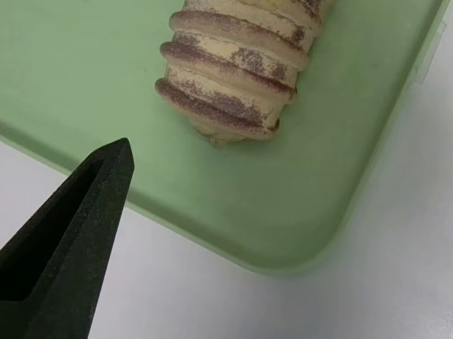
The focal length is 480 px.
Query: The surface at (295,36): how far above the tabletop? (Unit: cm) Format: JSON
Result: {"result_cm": 3.3}
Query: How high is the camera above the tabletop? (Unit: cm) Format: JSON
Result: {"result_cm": 22.5}
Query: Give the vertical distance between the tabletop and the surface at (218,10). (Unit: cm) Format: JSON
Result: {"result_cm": 4.3}
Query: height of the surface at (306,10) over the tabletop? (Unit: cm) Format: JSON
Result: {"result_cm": 3.3}
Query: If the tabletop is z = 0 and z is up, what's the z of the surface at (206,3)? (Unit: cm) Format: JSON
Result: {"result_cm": 4.3}
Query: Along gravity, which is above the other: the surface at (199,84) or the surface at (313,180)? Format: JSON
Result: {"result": "surface at (199,84)"}
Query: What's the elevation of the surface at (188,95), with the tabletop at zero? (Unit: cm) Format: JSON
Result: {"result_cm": 3.6}
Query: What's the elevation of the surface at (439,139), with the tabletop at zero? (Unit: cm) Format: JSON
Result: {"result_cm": 0.0}
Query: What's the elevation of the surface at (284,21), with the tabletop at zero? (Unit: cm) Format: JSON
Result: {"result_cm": 3.8}
